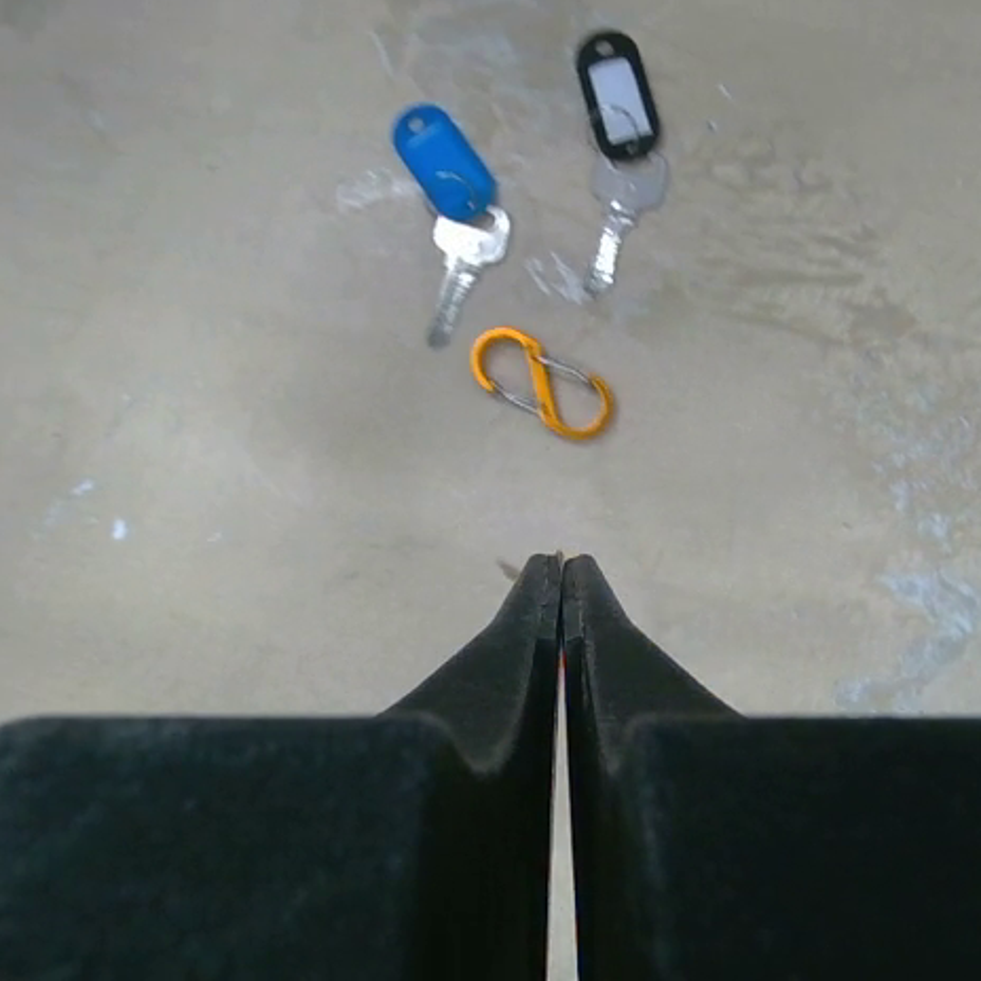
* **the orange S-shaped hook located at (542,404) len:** 0.053m
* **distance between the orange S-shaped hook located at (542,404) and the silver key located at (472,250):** 0.060m
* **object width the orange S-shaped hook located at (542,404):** 0.019m
